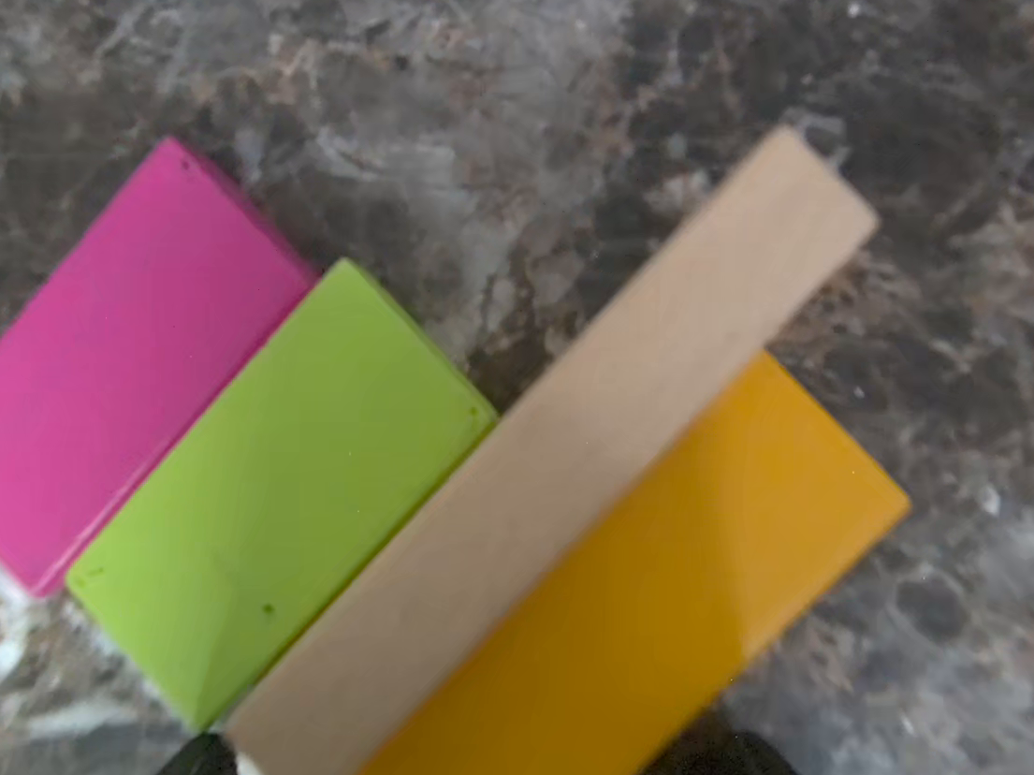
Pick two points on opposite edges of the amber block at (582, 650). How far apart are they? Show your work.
Real span ≈ 2.6 cm
Opposite edges: (528, 596), (672, 740)
Span in pixels = √((672 - 528)² + (740 - 596)²) = 204 px
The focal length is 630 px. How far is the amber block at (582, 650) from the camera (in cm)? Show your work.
Depth = focal length × real span / span in pixels = 630 × 2.6 / 204 = 8.0 cm
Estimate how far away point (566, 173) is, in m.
0.098
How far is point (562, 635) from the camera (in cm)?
8.5
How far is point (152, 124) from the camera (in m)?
0.104
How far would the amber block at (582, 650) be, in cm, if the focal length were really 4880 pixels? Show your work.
Depth = focal length × real span / span in pixels = 4880 × 2.6 / 204 = 62.2 cm
